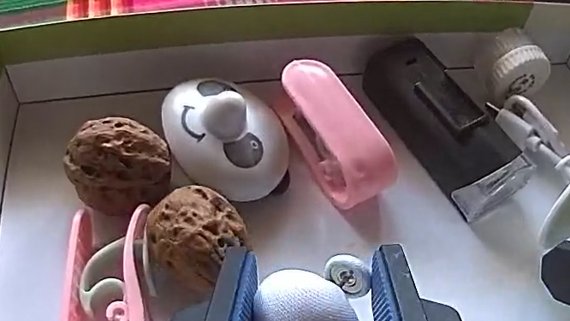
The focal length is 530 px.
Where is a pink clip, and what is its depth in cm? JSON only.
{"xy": [352, 157], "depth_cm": 15.1}
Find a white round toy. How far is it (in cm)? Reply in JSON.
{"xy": [304, 316], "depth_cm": 10.2}
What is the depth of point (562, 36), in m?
0.211
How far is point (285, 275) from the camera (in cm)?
10.8
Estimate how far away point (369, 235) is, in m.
0.159
